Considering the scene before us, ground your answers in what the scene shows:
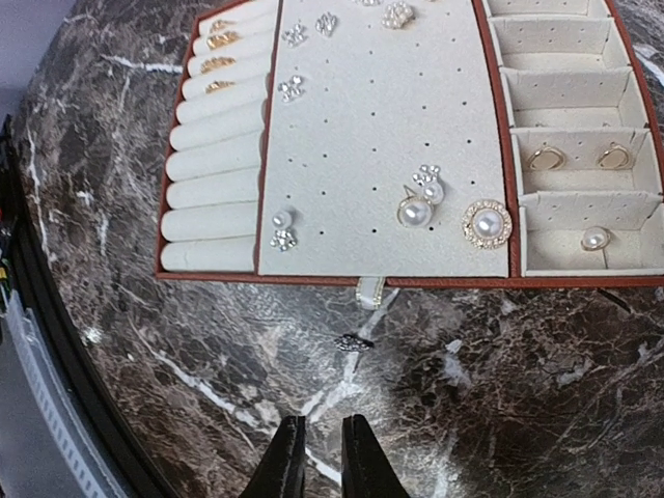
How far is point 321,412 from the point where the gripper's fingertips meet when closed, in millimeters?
50

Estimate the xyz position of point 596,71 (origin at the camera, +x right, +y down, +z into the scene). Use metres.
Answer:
(0.097, -0.063, 0.089)

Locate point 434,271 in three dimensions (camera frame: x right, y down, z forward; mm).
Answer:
(34, 7, 106)

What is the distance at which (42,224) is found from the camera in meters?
0.271

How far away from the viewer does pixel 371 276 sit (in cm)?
11.3

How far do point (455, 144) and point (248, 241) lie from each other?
0.279 feet

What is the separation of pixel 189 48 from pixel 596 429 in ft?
0.876

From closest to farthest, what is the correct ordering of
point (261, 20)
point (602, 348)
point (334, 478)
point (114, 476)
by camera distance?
point (602, 348), point (334, 478), point (261, 20), point (114, 476)

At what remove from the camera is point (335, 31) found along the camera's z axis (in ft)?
0.433

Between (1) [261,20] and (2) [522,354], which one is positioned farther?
(1) [261,20]

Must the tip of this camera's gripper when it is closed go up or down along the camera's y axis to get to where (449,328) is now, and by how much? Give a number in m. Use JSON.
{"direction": "up", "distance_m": 0.023}

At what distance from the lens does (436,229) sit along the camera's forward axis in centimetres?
10.7

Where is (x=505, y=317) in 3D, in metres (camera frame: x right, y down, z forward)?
(0.067, 0.025, 0.117)

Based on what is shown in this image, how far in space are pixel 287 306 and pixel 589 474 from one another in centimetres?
14.9

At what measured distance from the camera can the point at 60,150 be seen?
271 millimetres

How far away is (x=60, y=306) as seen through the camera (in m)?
0.238

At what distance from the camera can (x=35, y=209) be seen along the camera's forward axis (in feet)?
0.930

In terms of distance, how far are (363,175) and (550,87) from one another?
79 mm

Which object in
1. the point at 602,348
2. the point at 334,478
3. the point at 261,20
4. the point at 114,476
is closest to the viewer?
the point at 602,348

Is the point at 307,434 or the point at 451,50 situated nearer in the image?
the point at 451,50

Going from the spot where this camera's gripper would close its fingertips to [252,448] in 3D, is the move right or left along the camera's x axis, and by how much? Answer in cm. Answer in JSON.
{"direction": "left", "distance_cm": 3.4}

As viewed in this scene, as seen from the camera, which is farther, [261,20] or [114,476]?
[114,476]

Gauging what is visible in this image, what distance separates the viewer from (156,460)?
0.586ft

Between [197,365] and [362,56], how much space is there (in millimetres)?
164

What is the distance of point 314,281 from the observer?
0.123 m

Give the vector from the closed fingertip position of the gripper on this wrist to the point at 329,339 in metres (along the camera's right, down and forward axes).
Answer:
(0.003, -0.015, 0.050)

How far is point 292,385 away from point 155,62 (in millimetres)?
240
